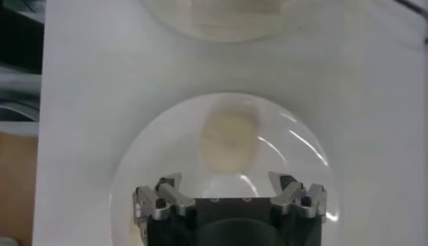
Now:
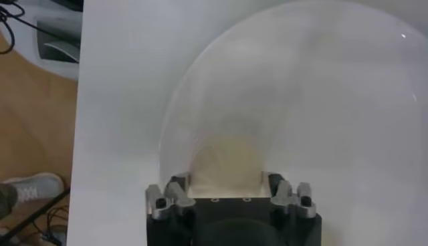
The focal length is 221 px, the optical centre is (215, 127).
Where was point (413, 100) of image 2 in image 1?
[287, 147]
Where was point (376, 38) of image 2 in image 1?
[255, 110]
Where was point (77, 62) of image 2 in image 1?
[35, 120]
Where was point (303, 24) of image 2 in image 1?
[205, 106]
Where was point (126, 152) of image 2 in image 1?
[83, 212]
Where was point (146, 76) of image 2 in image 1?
[95, 151]
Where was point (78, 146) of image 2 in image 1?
[41, 213]
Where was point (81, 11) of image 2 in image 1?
[36, 74]
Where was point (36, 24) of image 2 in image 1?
out of view
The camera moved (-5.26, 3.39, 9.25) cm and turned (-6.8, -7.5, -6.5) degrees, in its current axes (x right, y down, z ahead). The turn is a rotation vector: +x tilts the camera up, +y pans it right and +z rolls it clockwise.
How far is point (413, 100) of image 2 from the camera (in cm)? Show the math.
Match in image 1: (287, 147)
Lens distortion: small
Corrected for the turn = (287, 147) rotated by (6.8, 7.5, 6.5) degrees = (319, 131)
Disparity in x = 319 − 413 = -94 px
Pixels from centre = 319 − 215 = 104 px
Depth = (focal length × move right − pixels from centre × move ahead) ÷ disparity = (221 × (-5.26) − 104 × 9.25) ÷ (-94) = (-1162.46 − 962) ÷ (-94) = -2124.46 ÷ (-94) = 22.6 cm
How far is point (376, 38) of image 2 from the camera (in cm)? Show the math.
Match in image 1: (255, 110)
Lens distortion: small
Corrected for the turn = (255, 110) rotated by (6.8, 7.5, 6.5) degrees = (290, 89)
Disparity in x = 290 − 376 = -86 px
Pixels from centre = 290 − 215 = 75 px
Depth = (focal length × move right − pixels from centre × move ahead) ÷ disparity = (221 × (-5.26) − 75 × 9.25) ÷ (-86) = (-1162.46 − 693.75) ÷ (-86) = -1856.21 ÷ (-86) = 21.6 cm
